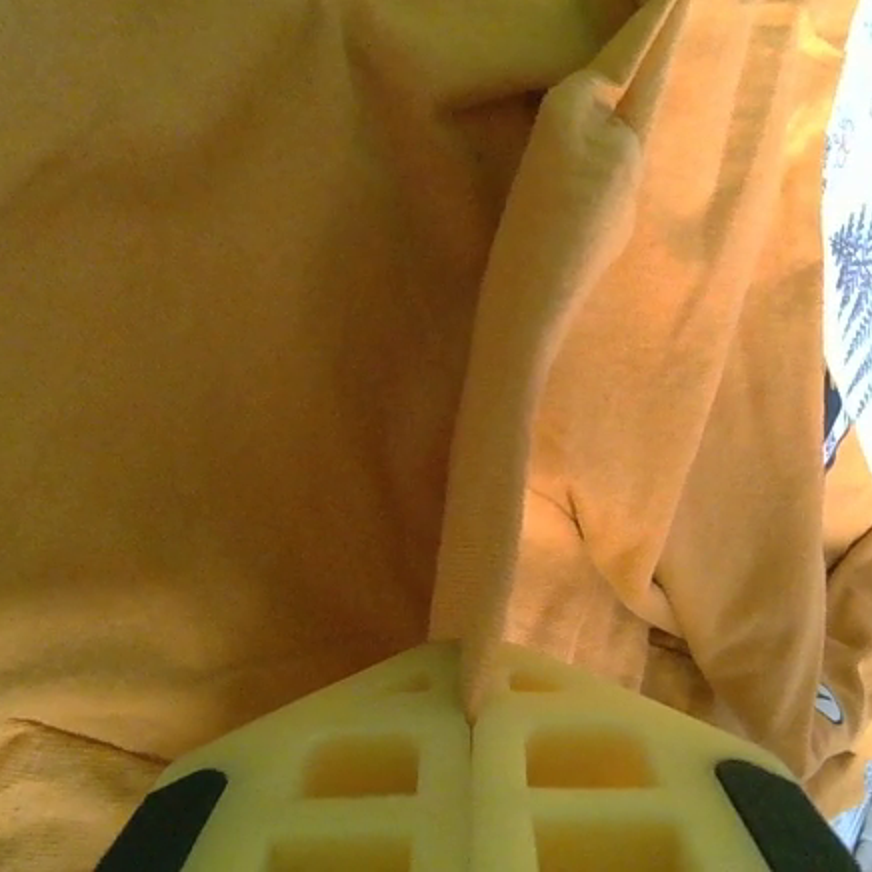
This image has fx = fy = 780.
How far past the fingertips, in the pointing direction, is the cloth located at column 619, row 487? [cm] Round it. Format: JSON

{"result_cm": 7}

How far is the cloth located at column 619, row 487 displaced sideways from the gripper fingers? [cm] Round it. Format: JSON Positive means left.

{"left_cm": -3}

